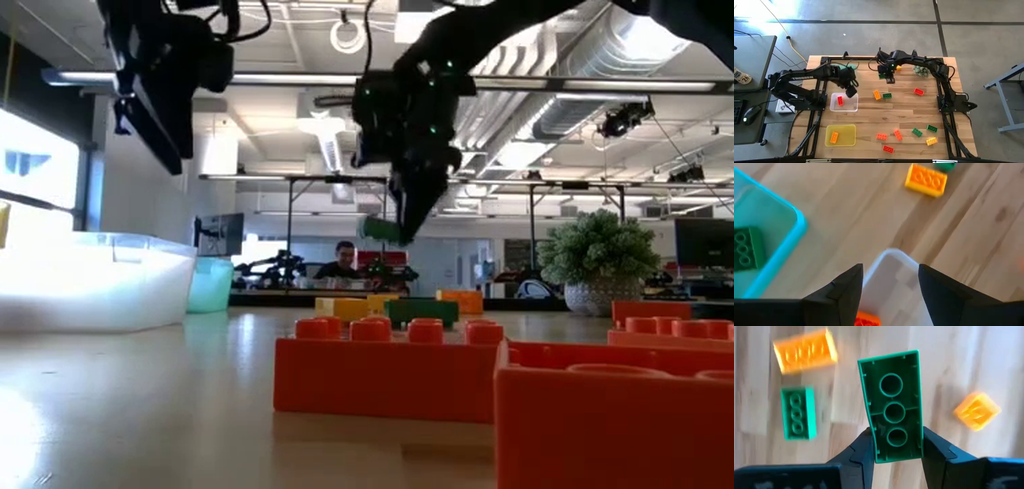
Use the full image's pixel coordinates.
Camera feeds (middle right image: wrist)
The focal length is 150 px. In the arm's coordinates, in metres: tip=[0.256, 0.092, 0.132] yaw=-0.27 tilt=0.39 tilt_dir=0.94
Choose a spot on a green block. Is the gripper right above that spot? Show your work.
Green block: at (745, 249)
Spot straight below the gripper: (873, 257)
Gap right in the image ≈ -0.190 m
Gap up in the image ≈ 0.016 m
Image right, in the arm's axes = (cos(yaw), sin(yaw)) = (cos(-0.27), sin(-0.27)) = (0.964, -0.267)
Image up, in the arm's axes = (-sin(yaw), cos(yaw)) = (0.267, 0.964)
Move = gap right × image right + gap up × image up = -0.190 × (0.964, -0.267) + 0.016 × (0.267, 0.964) = (-0.179, 0.066) m
Goal = tip + move = (0.256, 0.092) + (-0.179, 0.066) = (0.077, 0.158) m
Length of the move = √((-0.179)² + 0.066²) = 0.191 m
Lined up (within 0.02 m)? 0.191 ≥ 0.02, so no
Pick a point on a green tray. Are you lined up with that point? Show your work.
Green tray: at (788, 235)
Spot straight below the gripper: (873, 257)
Gap right in the image ≈ -0.139 m
Gap up in the image ≈ 0.038 m
Image right, in the arm's axes = (cos(yaw), sin(yaw)) = (cos(-0.27), sin(-0.27)) = (0.964, -0.267)
Image up, in the arm's axes = (-sin(yaw), cos(yaw)) = (0.267, 0.964)
Move = gap right × image right + gap up × image up = -0.139 × (0.964, -0.267) + 0.038 × (0.267, 0.964) = (-0.124, 0.074) m
Goal = tip + move = (0.256, 0.092) + (-0.124, 0.074) = (0.132, 0.166) m
Length of the move = √((-0.124)² + 0.074²) = 0.144 m
Lined up (within 0.02 m)? 0.144 ≥ 0.02, so no
